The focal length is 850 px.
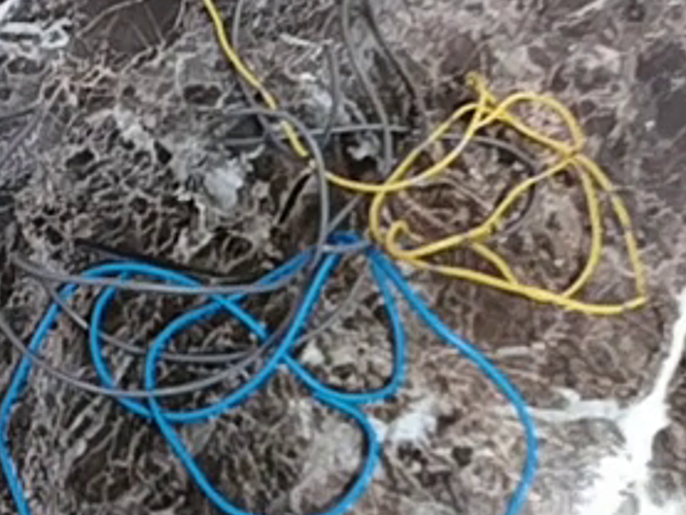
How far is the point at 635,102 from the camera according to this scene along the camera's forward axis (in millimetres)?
266

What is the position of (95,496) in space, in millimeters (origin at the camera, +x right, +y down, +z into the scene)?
(-59, 56, 189)

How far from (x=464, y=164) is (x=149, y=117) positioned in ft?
0.296

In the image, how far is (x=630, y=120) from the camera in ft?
0.862

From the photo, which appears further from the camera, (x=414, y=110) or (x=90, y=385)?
(x=414, y=110)

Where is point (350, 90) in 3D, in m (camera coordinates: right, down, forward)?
(0.002, -0.049, 0.244)

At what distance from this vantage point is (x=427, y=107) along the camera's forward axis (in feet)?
0.812

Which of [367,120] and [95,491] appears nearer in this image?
[95,491]

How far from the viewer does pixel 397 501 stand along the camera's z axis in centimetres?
20.3

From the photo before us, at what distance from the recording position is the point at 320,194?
230 millimetres

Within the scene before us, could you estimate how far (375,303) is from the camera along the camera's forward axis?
0.726ft

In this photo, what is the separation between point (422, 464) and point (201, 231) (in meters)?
0.082

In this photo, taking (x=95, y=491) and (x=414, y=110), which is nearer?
(x=95, y=491)

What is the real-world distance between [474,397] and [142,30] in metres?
0.140

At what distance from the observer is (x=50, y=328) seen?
0.202 metres

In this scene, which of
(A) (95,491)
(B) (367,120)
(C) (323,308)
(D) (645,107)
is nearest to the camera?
(A) (95,491)

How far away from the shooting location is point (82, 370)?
200 mm

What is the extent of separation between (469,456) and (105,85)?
5.55 inches

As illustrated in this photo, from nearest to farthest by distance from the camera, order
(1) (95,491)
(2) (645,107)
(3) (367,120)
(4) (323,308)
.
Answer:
(1) (95,491)
(4) (323,308)
(3) (367,120)
(2) (645,107)

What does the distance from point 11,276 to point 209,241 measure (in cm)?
5.2

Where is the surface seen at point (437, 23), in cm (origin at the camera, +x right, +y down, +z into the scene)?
(2.9, -7.4, 26.1)

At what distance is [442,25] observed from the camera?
0.855 ft

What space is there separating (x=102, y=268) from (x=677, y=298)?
164 mm
